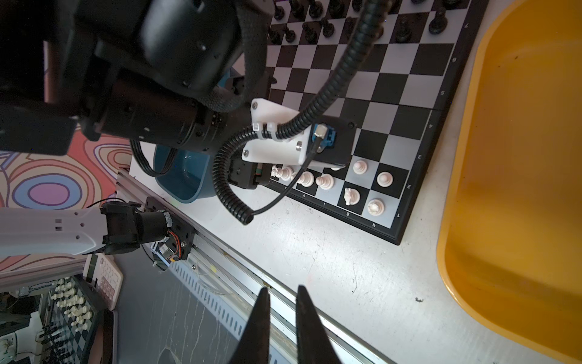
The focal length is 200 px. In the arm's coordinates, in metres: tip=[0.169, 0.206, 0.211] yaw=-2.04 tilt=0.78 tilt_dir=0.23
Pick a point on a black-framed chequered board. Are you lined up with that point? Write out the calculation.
Black-framed chequered board: at (395, 100)
Spot straight below the gripper: (360, 236)
Offset right in the image ~ 0.049 m
Offset up in the image ~ 0.151 m
Image right, in the arm's axes = (cos(yaw), sin(yaw)) = (cos(-2.04), sin(-2.04)) = (-0.452, -0.892)
Image up, in the arm's axes = (-sin(yaw), cos(yaw)) = (0.892, -0.452)
Move = offset right * image right + offset up * image up = 0.049 * (-0.452, -0.892) + 0.151 * (0.892, -0.452) = (0.113, -0.112) m
New position = tip + move = (0.169, 0.206) + (0.113, -0.112) = (0.282, 0.094) m
Distance to move = sqrt(0.113**2 + (-0.112)**2) = 0.159 m
Lined up (within 0.02 m)? 0.159 >= 0.02, so no
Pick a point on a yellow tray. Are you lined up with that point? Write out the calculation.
Yellow tray: at (510, 248)
Spot straight below the gripper: (360, 236)
Offset right in the image ~ 0.134 m
Offset up in the image ~ 0.001 m
Image right, in the arm's axes = (cos(yaw), sin(yaw)) = (cos(-2.04), sin(-2.04)) = (-0.452, -0.892)
Image up, in the arm's axes = (-sin(yaw), cos(yaw)) = (0.892, -0.452)
Move = offset right * image right + offset up * image up = 0.134 * (-0.452, -0.892) + 0.001 * (0.892, -0.452) = (-0.060, -0.120) m
New position = tip + move = (0.169, 0.206) + (-0.060, -0.120) = (0.109, 0.086) m
Distance to move = sqrt((-0.060)**2 + (-0.120)**2) = 0.134 m
Lined up (within 0.02 m)? 0.134 >= 0.02, so no
